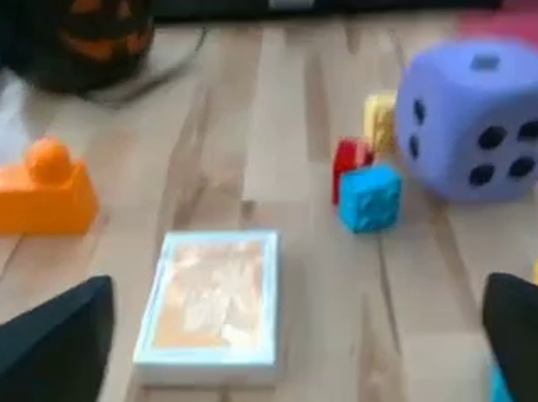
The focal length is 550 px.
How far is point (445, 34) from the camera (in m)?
0.556
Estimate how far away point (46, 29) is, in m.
0.451
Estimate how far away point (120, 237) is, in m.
0.345
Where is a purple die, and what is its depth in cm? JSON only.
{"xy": [483, 114], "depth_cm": 30.5}
